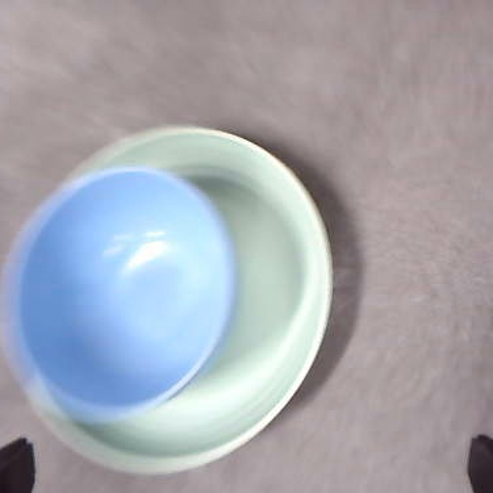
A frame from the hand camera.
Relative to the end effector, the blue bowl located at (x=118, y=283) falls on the left.
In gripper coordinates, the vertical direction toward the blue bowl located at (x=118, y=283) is down.
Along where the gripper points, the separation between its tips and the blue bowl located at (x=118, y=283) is 0.24 m.
